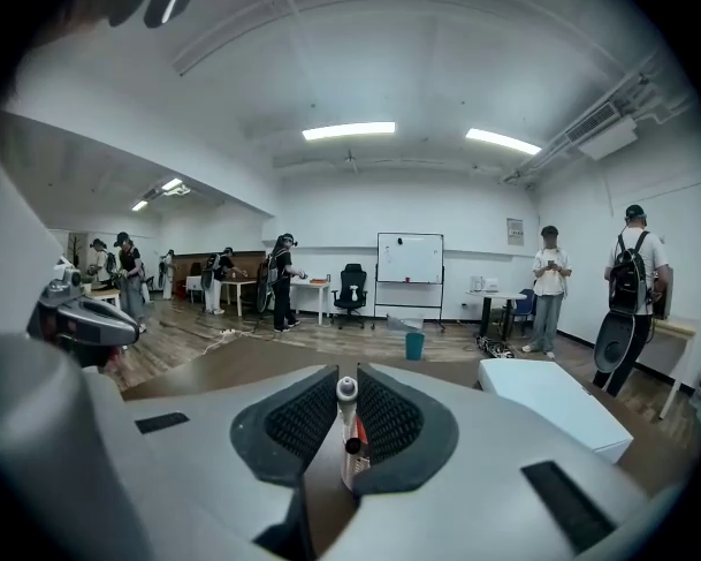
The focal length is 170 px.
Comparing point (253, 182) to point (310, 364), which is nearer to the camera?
point (310, 364)

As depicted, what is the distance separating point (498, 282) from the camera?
2891mm

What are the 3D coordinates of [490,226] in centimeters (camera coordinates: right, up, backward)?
(279.2, 106.7, -281.4)

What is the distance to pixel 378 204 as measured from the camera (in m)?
3.18

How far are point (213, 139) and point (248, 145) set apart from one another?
74.8 centimetres

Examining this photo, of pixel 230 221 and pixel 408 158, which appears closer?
pixel 408 158

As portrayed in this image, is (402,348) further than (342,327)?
No

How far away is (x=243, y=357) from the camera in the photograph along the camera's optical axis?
0.49 meters

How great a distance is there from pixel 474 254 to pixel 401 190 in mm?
1908

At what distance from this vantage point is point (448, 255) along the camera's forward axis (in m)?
3.06

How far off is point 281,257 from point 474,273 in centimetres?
351.4

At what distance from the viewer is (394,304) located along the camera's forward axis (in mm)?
3242

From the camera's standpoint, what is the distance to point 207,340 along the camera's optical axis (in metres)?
2.00

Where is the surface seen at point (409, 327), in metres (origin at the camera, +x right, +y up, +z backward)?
(1.008, -0.814, -2.852)

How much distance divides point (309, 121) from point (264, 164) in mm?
1233

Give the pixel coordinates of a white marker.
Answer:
[348,430]

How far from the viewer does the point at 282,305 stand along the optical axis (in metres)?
2.64

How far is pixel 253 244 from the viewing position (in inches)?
145.66
